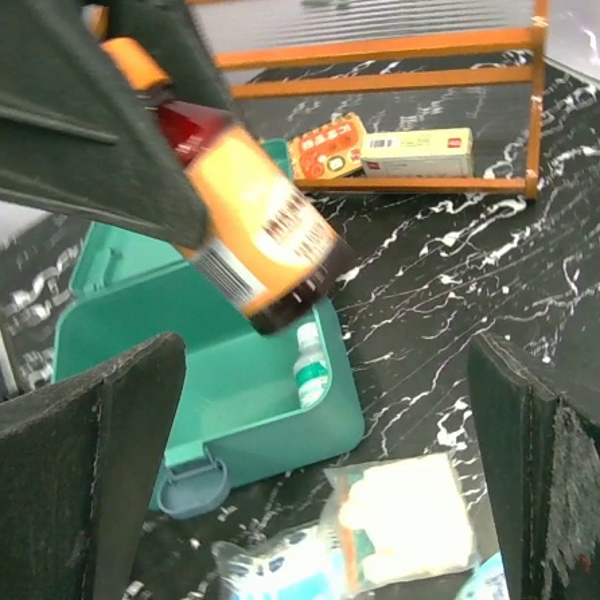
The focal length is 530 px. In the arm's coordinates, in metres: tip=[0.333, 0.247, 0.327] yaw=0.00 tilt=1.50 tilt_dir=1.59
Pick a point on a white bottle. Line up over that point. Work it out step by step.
White bottle: at (308, 370)
Where the gripper would land: (451, 528)
Gap right in the image ≈ -0.099 m
Gap up in the image ≈ 0.123 m
Image right, in the arm's axes = (cos(yaw), sin(yaw)) = (cos(0.00), sin(0.00)) = (1.000, 0.000)
Image up, in the arm's axes = (-sin(yaw), cos(yaw)) = (0.000, 1.000)
Move = gap right × image right + gap up × image up = -0.099 × (1.000, 0.000) + 0.123 × (0.000, 1.000) = (-0.099, 0.123) m
Target = tip + move = (0.333, 0.247) + (-0.099, 0.123) = (0.234, 0.370) m
Length of the move = √((-0.099)² + 0.123²) = 0.158 m
Already lined up (within 0.02 m)? 0.158 ≥ 0.02, so no
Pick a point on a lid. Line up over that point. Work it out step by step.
Lid: at (129, 55)
Where the gripper would land: (451, 528)
Gap right in the image ≈ -0.042 m
Gap up in the image ≈ 0.071 m
Image right, in the arm's axes = (cos(yaw), sin(yaw)) = (cos(0.00), sin(0.00)) = (1.000, 0.000)
Image up, in the arm's axes = (-sin(yaw), cos(yaw)) = (0.000, 1.000)
Move = gap right × image right + gap up × image up = -0.042 × (1.000, 0.000) + 0.071 × (0.000, 1.000) = (-0.042, 0.071) m
Target = tip + move = (0.333, 0.247) + (-0.042, 0.071) = (0.291, 0.318) m
Length of the move = √((-0.042)² + 0.071²) = 0.082 m
Already lined up (within 0.02 m)? 0.082 ≥ 0.02, so no
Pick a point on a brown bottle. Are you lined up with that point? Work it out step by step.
Brown bottle: at (273, 256)
Where the gripper would land: (451, 528)
Gap right in the image ≈ -0.014 m
Gap up in the image ≈ 0.027 m
Image right, in the arm's axes = (cos(yaw), sin(yaw)) = (cos(0.00), sin(0.00)) = (1.000, 0.000)
Image up, in the arm's axes = (-sin(yaw), cos(yaw)) = (0.000, 1.000)
Move = gap right × image right + gap up × image up = -0.014 × (1.000, 0.000) + 0.027 × (0.000, 1.000) = (-0.014, 0.027) m
Target = tip + move = (0.333, 0.247) + (-0.014, 0.027) = (0.319, 0.274) m
Length of the move = √((-0.014)² + 0.027²) = 0.030 m
Lined up (within 0.02 m)? 0.030 ≥ 0.02, so no
